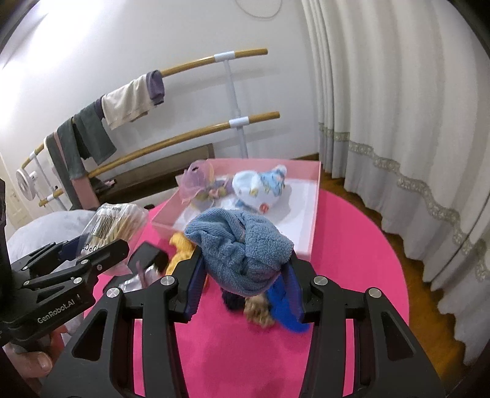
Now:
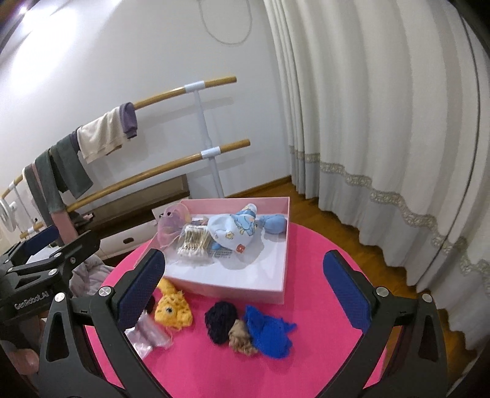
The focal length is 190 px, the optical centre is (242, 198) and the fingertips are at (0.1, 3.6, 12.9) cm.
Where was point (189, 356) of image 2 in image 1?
[197, 322]
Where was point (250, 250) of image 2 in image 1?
[275, 211]
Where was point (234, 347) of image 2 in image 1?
[249, 315]
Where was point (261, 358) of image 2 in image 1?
[278, 331]
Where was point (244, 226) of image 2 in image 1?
[271, 184]
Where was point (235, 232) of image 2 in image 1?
[260, 190]
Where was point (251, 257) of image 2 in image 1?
[275, 218]
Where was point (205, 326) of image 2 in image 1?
[220, 288]
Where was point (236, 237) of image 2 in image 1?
[261, 195]
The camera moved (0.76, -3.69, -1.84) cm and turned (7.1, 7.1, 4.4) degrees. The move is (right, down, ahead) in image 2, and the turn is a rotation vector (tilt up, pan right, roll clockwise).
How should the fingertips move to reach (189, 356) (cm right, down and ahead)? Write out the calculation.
Same point in image 1: (197, 322)
Lens distortion: too large to triangulate
Depth ≈ 19.6 cm
Right of the camera ≈ -7.9 cm
Down from the camera ≈ 23.2 cm
From the fingertips = (right, down, depth) - fingertips = (-7.9, 23.2, 19.6) - (0.1, 3.6, 12.9) = (-8.0, 19.6, 6.7) cm
Between the fingers? no
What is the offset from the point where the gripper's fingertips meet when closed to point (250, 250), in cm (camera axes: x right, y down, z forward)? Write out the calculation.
Same point in image 1: (275, 211)
Lens distortion: too large to triangulate
Depth ≈ 36.3 cm
Right of the camera ≈ 1.6 cm
Down from the camera ≈ 10.3 cm
From the fingertips = (right, down, depth) - fingertips = (1.6, 10.3, 36.3) - (0.1, 3.6, 12.9) = (1.5, 6.7, 23.4) cm
Between the fingers? no
